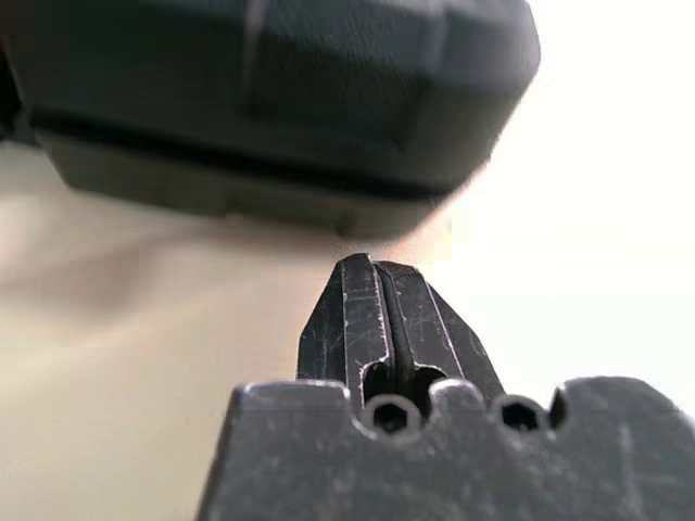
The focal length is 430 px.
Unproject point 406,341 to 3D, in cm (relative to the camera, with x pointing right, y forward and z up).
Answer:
(0.9, 6.5, -1.3)

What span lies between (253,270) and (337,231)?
2.6cm

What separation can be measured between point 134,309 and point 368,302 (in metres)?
0.061

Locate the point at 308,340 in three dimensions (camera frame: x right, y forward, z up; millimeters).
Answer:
(-6, 68, -13)

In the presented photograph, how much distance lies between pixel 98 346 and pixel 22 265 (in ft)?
0.087

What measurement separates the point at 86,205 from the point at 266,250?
47 millimetres

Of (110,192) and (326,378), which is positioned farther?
(110,192)

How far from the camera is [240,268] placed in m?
0.108

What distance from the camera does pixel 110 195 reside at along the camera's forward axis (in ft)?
0.367

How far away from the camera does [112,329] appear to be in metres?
0.098

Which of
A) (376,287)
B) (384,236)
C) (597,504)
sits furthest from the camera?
(384,236)

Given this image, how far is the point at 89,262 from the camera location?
0.338ft

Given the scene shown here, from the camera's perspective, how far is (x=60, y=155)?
0.323 ft

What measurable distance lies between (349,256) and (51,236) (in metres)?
0.073

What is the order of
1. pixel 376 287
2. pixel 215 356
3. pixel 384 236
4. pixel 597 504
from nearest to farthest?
pixel 597 504
pixel 376 287
pixel 215 356
pixel 384 236

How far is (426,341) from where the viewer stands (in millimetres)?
65

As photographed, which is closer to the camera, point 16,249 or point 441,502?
point 441,502

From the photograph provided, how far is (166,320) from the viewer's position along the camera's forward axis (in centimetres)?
10.0

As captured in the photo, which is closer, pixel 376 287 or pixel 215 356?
pixel 376 287

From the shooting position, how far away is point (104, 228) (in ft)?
0.353

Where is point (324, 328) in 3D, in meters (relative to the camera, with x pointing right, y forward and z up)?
(-0.003, 0.069, -0.012)

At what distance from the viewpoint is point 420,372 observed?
6.1 centimetres

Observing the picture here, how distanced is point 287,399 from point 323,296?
2.8 cm
